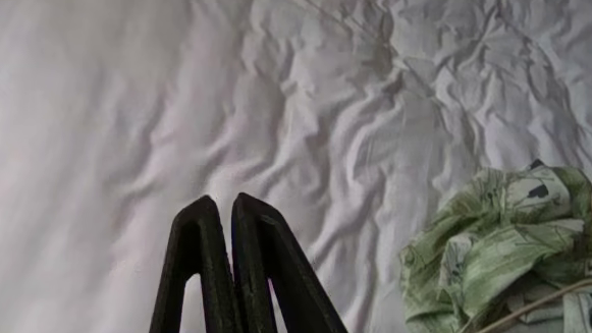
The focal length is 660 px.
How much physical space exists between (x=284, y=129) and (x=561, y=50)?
451 millimetres

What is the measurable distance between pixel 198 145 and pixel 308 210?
0.430 feet

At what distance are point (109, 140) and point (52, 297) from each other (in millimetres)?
178

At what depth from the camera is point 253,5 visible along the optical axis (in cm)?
81.3

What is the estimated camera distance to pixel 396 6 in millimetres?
916

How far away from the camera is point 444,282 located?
0.67 meters

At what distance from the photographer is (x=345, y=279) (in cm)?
65.6

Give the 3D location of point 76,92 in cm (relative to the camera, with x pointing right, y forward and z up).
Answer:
(-22.4, 64.9, 7.7)

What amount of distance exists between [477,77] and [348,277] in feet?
1.18

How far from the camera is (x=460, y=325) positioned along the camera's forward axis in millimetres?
641

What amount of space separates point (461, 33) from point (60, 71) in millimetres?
529

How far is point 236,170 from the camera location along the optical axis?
675 millimetres

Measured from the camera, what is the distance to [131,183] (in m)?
0.62

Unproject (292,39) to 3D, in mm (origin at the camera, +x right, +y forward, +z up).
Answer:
(-10, 807, 148)

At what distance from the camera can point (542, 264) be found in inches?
26.85

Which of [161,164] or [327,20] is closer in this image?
[161,164]

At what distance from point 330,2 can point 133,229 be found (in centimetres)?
42.2

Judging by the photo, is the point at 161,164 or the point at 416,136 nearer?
the point at 161,164

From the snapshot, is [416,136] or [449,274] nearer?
[449,274]

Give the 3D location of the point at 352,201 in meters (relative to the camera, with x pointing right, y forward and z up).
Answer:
(0.054, 0.712, -0.038)

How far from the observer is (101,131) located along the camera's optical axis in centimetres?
63.5
